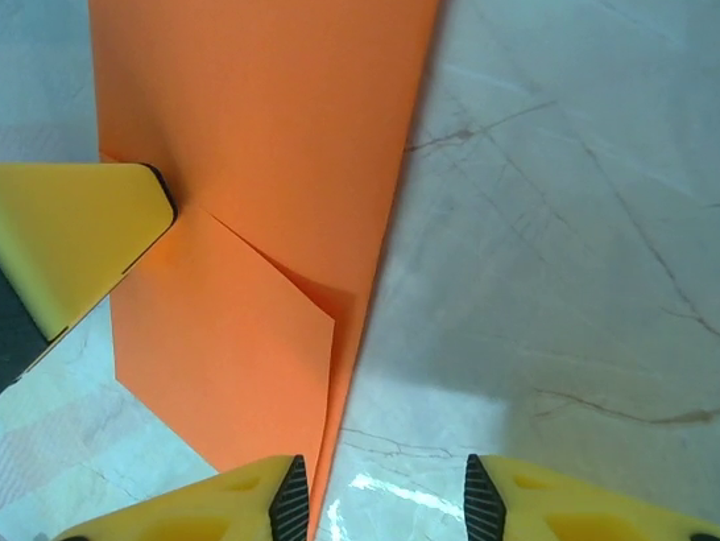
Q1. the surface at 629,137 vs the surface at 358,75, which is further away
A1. Farther: the surface at 358,75

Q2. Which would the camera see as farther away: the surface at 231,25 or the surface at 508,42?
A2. The surface at 231,25, by depth.

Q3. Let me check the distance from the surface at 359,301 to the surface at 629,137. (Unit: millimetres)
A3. It's about 57 mm.

